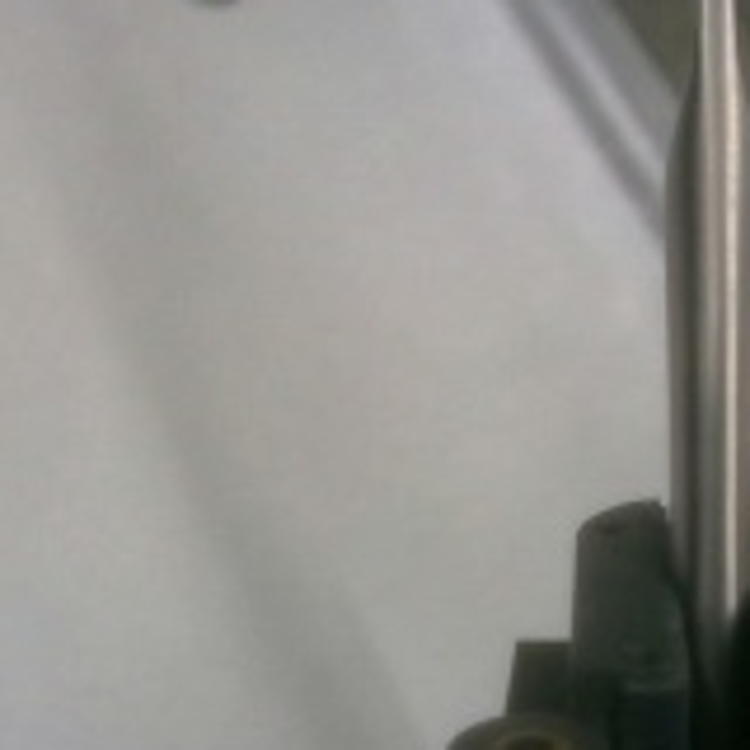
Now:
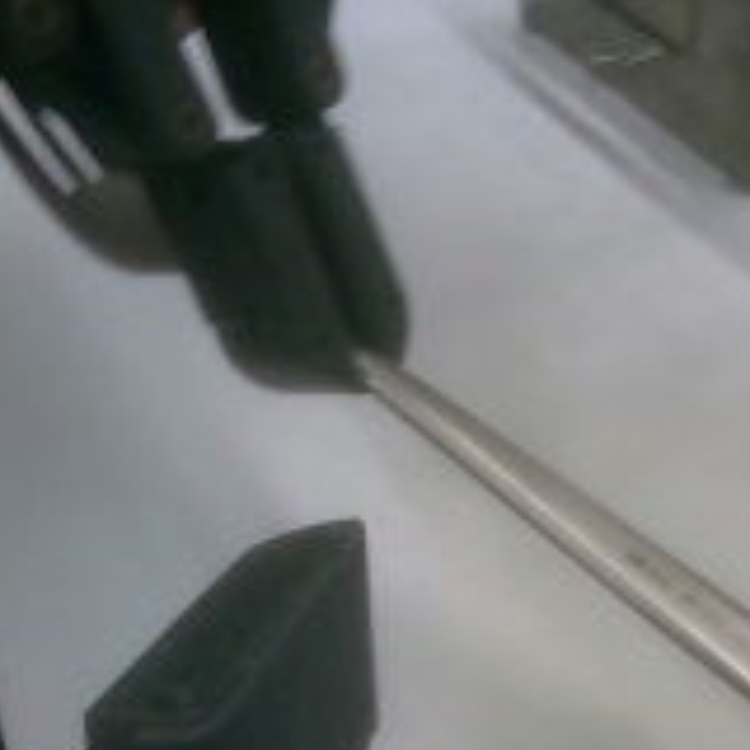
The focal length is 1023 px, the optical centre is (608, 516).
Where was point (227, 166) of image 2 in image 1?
moved
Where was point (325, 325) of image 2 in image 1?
moved
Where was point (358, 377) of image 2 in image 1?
moved
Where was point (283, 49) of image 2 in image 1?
moved
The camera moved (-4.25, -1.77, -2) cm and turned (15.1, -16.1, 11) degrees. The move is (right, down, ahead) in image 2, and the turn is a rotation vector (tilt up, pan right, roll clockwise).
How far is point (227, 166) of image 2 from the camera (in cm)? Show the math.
Match in image 1: it moved, so can't triangulate
Depth by eye ≈ 14.6 cm
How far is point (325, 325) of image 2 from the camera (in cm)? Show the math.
Match in image 1: it moved, so can't triangulate
Depth by eye ≈ 16.2 cm
